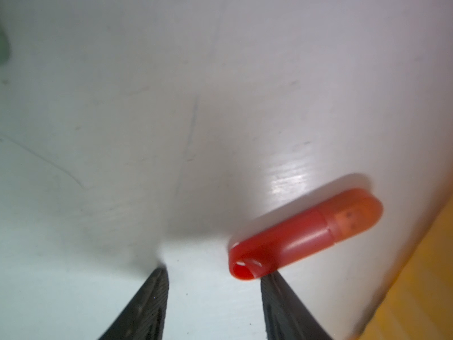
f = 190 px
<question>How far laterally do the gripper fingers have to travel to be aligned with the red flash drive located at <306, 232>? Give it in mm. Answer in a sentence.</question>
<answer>I need to move sideways to line up with the red flash drive located at <306, 232>, and the move is 35 millimetres right.</answer>
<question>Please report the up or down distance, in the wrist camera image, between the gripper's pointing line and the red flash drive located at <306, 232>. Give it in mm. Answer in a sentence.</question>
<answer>In the wrist camera image, the vertical offset of the red flash drive located at <306, 232> from the gripper's pointing line is 33 millimetres up.</answer>
